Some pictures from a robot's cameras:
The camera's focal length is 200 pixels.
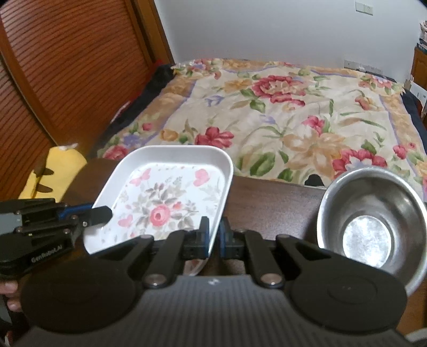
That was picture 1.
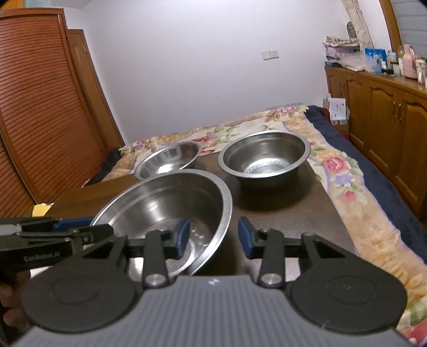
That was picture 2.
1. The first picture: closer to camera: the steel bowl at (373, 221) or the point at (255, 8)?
The steel bowl at (373, 221)
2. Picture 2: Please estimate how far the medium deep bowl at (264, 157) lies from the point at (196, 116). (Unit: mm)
About 1865 mm
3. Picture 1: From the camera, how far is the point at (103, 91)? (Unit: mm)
About 727 mm
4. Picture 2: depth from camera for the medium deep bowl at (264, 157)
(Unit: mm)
About 294 mm
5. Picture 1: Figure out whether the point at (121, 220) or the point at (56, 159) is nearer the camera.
The point at (121, 220)
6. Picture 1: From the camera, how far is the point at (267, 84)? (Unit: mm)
About 822 mm
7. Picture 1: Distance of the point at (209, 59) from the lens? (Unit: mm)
About 1048 mm
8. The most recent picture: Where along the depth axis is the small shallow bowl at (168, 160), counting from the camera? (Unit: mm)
About 367 mm
